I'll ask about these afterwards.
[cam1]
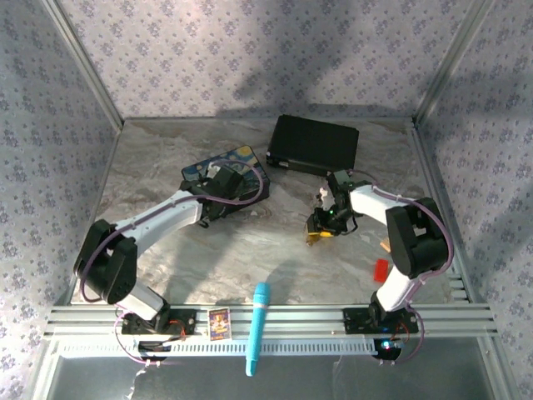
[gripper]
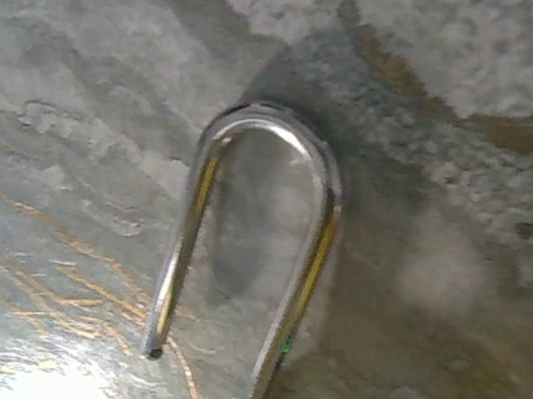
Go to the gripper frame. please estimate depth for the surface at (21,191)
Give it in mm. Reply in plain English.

I'd estimate 112 millimeters.

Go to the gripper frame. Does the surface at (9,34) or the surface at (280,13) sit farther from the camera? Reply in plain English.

It would be the surface at (9,34).

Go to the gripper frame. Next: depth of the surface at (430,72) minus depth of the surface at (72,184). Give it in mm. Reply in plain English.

I'd say -39 millimeters.

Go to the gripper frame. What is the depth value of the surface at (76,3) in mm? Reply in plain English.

Approximately 89 millimeters.

